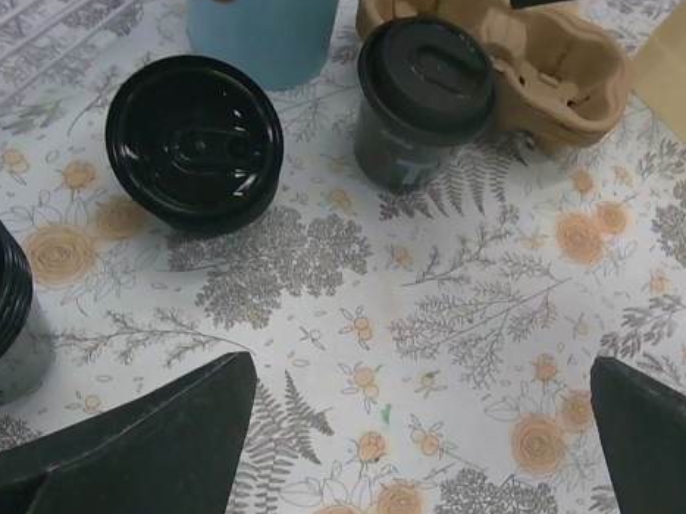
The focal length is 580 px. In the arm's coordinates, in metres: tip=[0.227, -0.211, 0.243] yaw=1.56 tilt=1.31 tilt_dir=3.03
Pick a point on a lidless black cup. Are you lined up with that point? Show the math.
Lidless black cup: pixel (8, 332)
Spot straight below the gripper: (300, 473)
Offset right in the image ≈ -0.134 m
Offset up in the image ≈ 0.037 m
Image right, in the arm's axes = (cos(yaw), sin(yaw)) = (cos(1.56), sin(1.56)) = (0.011, 1.000)
Image up, in the arm's axes = (-sin(yaw), cos(yaw)) = (-1.000, 0.011)
Move = offset right × image right + offset up × image up = -0.134 × (0.011, 1.000) + 0.037 × (-1.000, 0.011) = (-0.038, -0.134) m
Goal = tip + move = (0.227, -0.211) + (-0.038, -0.134) = (0.189, -0.345) m
Length of the move = √((-0.038)² + (-0.134)²) = 0.139 m
Lined up (within 0.02 m)? 0.139 ≥ 0.02, so no
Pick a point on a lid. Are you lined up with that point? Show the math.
Lid: pixel (194, 141)
Spot straight below the gripper: (300, 473)
Offset right in the image ≈ -0.084 m
Offset up in the image ≈ 0.164 m
Image right, in the arm's axes = (cos(yaw), sin(yaw)) = (cos(1.56), sin(1.56)) = (0.011, 1.000)
Image up, in the arm's axes = (-sin(yaw), cos(yaw)) = (-1.000, 0.011)
Move = offset right × image right + offset up × image up = -0.084 × (0.011, 1.000) + 0.164 × (-1.000, 0.011) = (-0.165, -0.082) m
Goal = tip + move = (0.227, -0.211) + (-0.165, -0.082) = (0.062, -0.293) m
Length of the move = √((-0.165)² + (-0.082)²) = 0.184 m
Lined up (within 0.02 m)? 0.184 ≥ 0.02, so no
